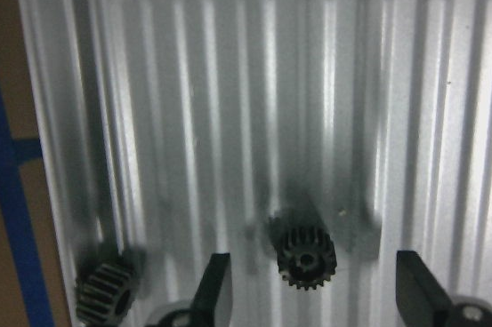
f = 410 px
The physical width of the small black bearing gear at (307, 252) comes out to 0.8 inches.
Relative to the camera, the small black bearing gear at (307, 252) sits at a depth of 5.9 inches.
A string stretched from the ribbed metal tray at (233, 69) to the small black bearing gear at (307, 252) would measure 2.8 inches.
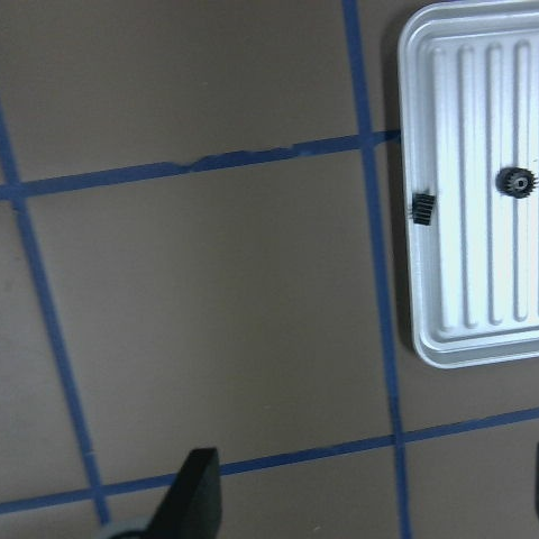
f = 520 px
Relative to the camera, the small black bearing gear at (514, 182) sits at a depth of 14.7 inches.
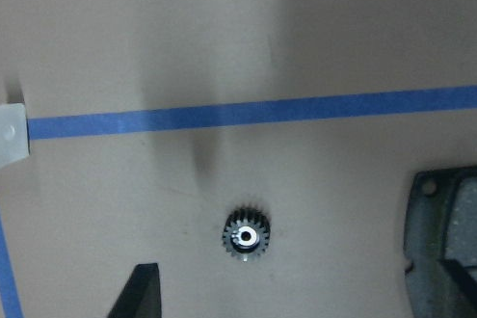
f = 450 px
Relative to the camera, the small black bearing gear sits at a depth of 8.0 inches.
